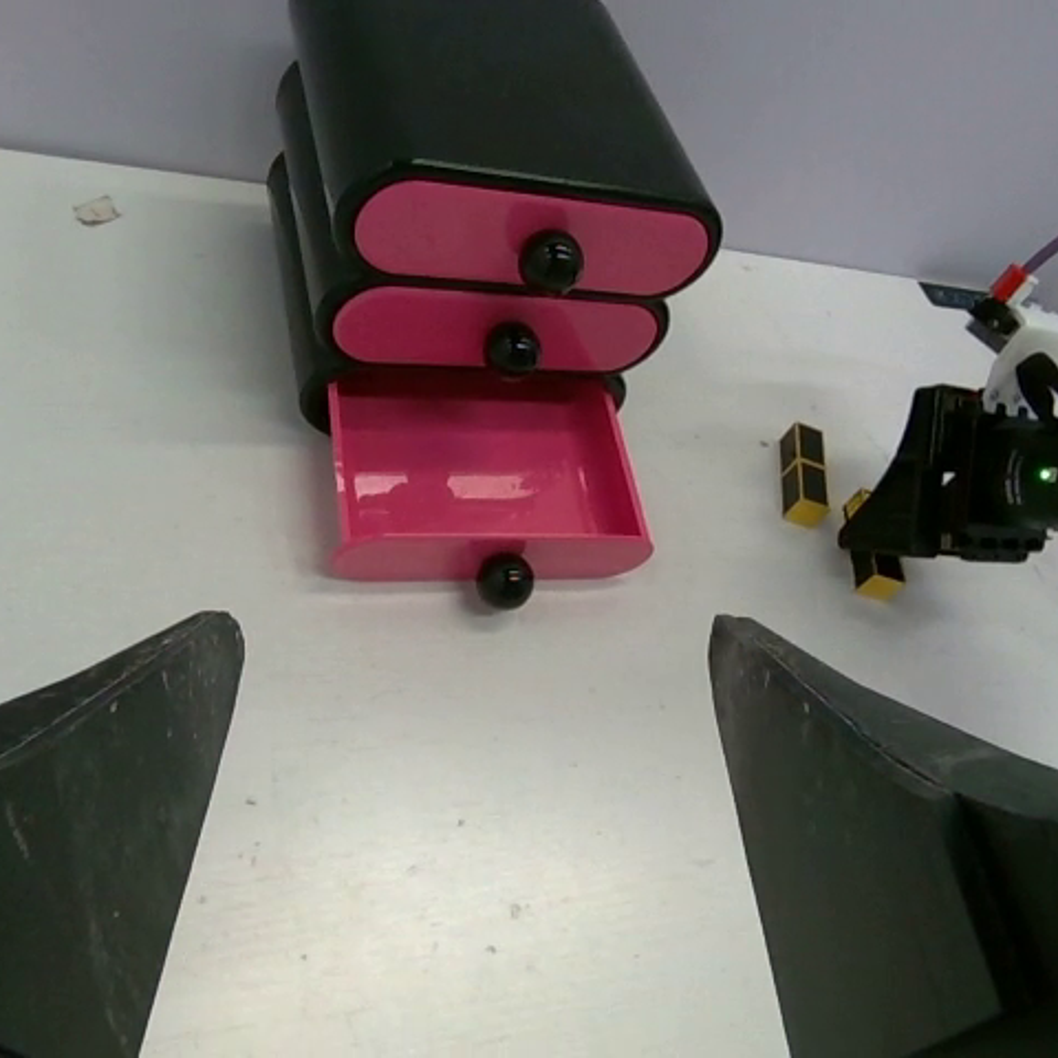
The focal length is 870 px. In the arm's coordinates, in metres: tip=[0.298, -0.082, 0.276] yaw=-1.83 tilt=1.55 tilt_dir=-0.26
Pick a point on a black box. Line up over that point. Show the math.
Black box: pixel (477, 91)
Going straight down, the gripper lands at: (281, 958)
Error right in the image ≈ 0.010 m
Error up in the image ≈ 0.331 m
Image right, in the arm's axes = (cos(yaw), sin(yaw)) = (cos(-1.83), sin(-1.83)) = (-0.256, -0.967)
Image up, in the arm's axes = (-sin(yaw), cos(yaw)) = (0.967, -0.256)
Move = error right × image right + error up × image up = 0.010 × (-0.256, -0.967) + 0.331 × (0.967, -0.256) = (0.318, -0.094) m
Goal = tip + move = (0.298, -0.082) + (0.318, -0.094) = (0.616, -0.176) m
Length of the move = √(0.318² + (-0.094)²) = 0.332 m
Lined up before the move (within 0.02 m)? 0.332 ≥ 0.02, so no
